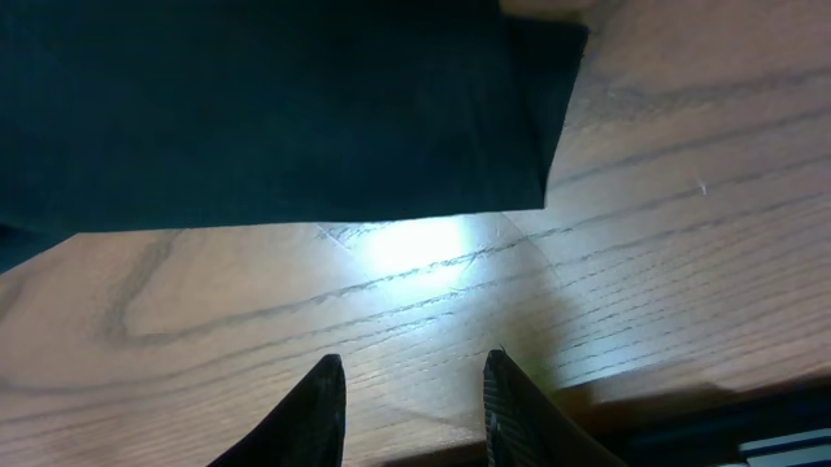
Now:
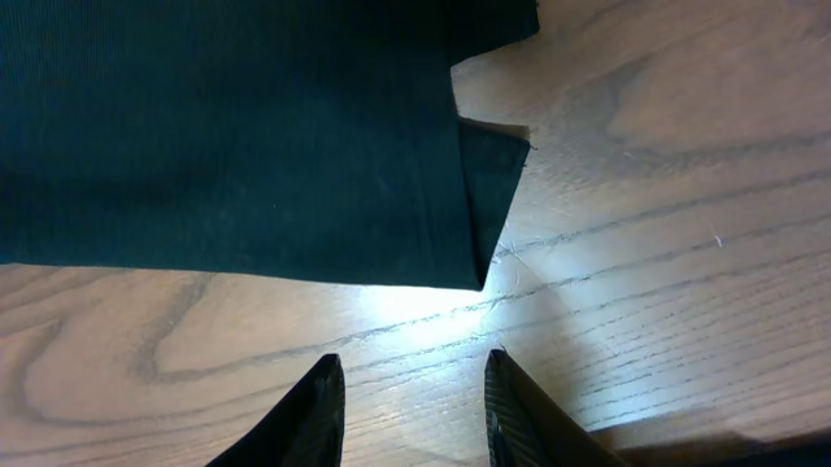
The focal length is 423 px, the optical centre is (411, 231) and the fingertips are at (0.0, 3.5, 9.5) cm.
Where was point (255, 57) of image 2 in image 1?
out of view
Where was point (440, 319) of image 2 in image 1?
[418, 275]
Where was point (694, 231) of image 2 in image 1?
[677, 178]
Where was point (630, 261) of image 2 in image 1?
[612, 210]
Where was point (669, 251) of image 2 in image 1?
[652, 199]
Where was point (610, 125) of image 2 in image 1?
[595, 62]
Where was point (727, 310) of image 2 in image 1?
[709, 261]
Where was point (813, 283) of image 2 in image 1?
[793, 231]
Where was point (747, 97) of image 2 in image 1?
[738, 32]
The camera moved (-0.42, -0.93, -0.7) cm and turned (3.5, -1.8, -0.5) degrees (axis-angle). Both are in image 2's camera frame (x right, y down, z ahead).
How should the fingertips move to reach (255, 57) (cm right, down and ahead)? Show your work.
Same point in image 1: out of view, so can't triangulate
Estimated depth ≈ 13.9 cm
Right of the camera = (x - centre x) * depth / focal length = (255 - 411) * 13.9 / 423 = -5.1 cm
Down from the camera = (y - centre y) * depth / focal length = (57 - 231) * 13.9 / 423 = -5.7 cm
Offset = (right, down, depth) - fingertips = (-5.1, -5.7, 13.9) - (0.0, 3.5, 9.5) = (-5.1, -9.2, 4.4) cm
Would closing now pinch that exact spot? no
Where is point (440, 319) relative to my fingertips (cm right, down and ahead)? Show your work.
Same point in image 1: (418, 275)
Lens distortion: small, but the parallax is too slight for a reliable depth
Estimated depth ≈ 18.5 cm
Right of the camera = (x - centre x) * depth / focal length = (440 - 411) * 18.5 / 423 = 1.3 cm
Down from the camera = (y - centre y) * depth / focal length = (319 - 231) * 18.5 / 423 = 3.8 cm
Offset = (right, down, depth) - fingertips = (1.3, 3.8, 18.5) - (0.0, 3.5, 9.5) = (1.3, 0.3, 9.0) cm
Would closing now pinch that exact spot? no
